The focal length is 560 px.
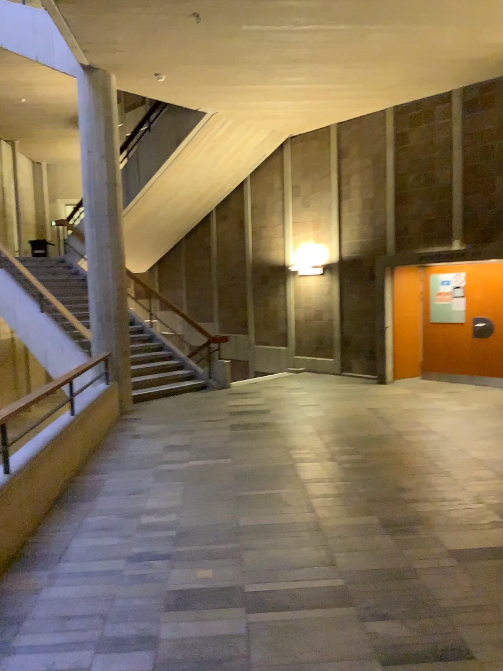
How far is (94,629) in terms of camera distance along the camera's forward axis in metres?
2.89

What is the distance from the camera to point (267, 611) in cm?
299

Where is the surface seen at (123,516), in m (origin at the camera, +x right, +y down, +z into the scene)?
(-0.97, 1.44, 4.24)

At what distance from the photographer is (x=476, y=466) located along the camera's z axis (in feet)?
15.4

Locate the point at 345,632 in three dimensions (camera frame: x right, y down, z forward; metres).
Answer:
(0.48, 1.53, 2.81)

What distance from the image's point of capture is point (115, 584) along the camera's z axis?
10.8 feet

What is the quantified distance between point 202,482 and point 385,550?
184 centimetres

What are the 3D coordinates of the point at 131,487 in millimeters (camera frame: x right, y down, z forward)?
(-1034, 1379, 4809)

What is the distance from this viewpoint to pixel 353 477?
4762mm

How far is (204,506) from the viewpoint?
4406 mm

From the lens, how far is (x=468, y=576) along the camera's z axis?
3.25 m

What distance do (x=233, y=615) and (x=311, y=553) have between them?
2.67 feet

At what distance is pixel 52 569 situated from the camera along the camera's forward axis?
3488 millimetres

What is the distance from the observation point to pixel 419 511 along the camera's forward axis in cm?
414
